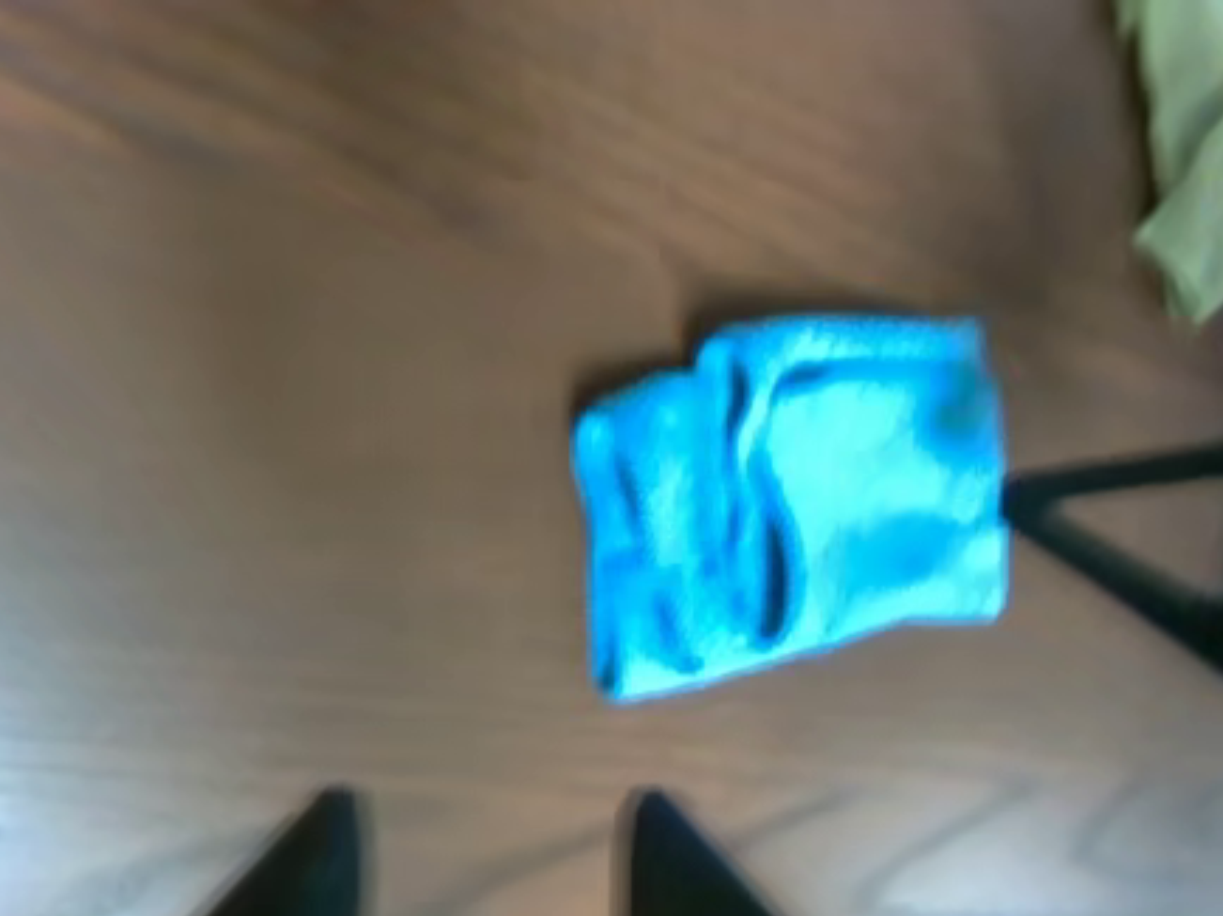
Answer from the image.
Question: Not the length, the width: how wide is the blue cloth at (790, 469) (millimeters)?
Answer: That'd be about 109 millimeters.

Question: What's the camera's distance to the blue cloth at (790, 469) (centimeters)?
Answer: Somewhere near 29.7 centimeters.

